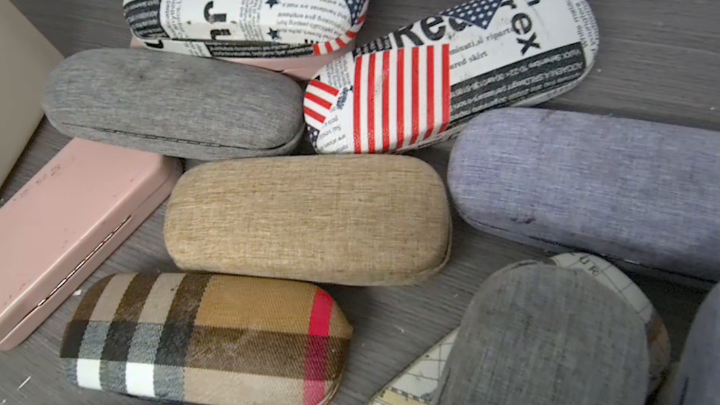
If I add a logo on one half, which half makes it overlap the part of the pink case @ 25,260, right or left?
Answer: left
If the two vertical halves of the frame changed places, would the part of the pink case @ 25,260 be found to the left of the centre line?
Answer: no
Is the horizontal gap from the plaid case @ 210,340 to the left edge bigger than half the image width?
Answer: no
